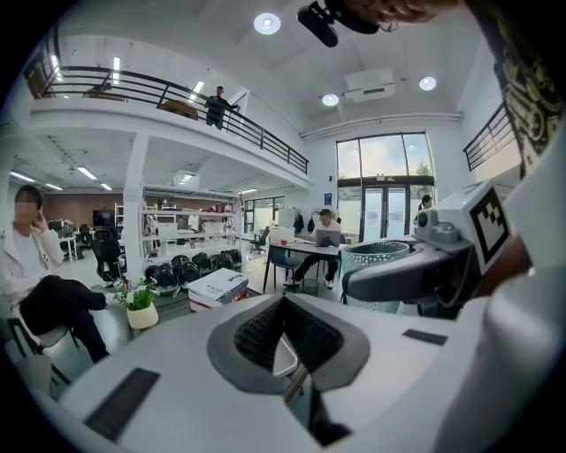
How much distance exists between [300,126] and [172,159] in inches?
188.78

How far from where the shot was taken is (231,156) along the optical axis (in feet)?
8.345

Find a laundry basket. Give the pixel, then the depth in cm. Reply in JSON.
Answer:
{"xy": [374, 263], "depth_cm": 9.9}

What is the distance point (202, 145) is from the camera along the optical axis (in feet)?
6.700

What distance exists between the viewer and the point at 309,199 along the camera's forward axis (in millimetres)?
5309

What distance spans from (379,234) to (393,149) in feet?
10.299

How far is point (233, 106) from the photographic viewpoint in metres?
2.581

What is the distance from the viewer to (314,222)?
16.612ft

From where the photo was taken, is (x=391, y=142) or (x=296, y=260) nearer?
(x=296, y=260)

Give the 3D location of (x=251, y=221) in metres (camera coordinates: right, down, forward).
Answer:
(-1.773, -0.268, 7.502)

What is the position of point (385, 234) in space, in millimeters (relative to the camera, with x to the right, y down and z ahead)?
(3506, 264, 3892)

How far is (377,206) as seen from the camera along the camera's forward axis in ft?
13.261

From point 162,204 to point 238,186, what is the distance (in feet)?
13.591

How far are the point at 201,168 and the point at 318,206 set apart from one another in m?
4.230

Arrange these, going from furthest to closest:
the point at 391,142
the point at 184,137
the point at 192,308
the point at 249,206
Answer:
the point at 249,206, the point at 391,142, the point at 184,137, the point at 192,308

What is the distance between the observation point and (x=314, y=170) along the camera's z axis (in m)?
5.177

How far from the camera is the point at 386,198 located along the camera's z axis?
12.576 feet

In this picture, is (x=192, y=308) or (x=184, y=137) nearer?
(x=192, y=308)
